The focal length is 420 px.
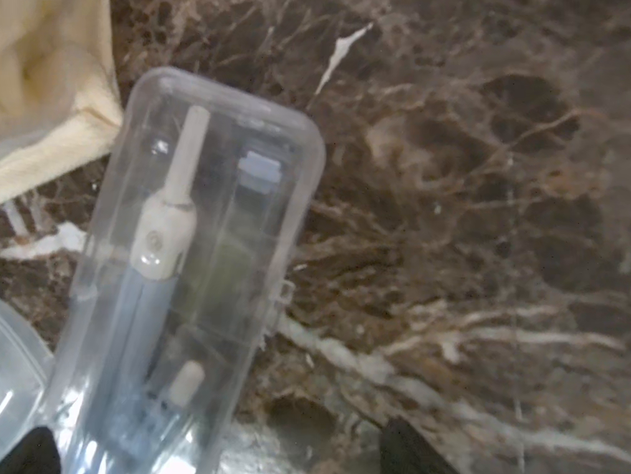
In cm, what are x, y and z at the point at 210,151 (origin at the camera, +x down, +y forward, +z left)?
(-1.8, 9.3, 2.4)

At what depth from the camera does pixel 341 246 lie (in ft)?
0.34

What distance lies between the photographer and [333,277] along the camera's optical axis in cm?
10.4

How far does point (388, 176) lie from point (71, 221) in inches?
3.24

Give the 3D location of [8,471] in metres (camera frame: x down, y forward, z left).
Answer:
(0.041, 0.069, 0.056)

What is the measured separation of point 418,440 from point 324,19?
0.09m

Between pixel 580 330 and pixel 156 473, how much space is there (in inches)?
3.94

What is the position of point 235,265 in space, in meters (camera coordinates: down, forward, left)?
(0.006, 0.100, 0.020)

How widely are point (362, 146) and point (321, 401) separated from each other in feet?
0.19

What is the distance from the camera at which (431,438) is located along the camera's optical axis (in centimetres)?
10.8

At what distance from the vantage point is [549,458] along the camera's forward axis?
4.27 inches

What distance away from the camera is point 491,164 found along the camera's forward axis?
0.10 metres

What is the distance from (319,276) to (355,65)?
1.84 inches

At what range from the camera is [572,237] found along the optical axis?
10.4 centimetres

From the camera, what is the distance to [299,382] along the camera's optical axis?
0.350 ft

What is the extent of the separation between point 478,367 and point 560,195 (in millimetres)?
39

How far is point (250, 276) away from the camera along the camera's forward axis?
102 mm

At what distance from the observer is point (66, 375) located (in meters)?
0.10
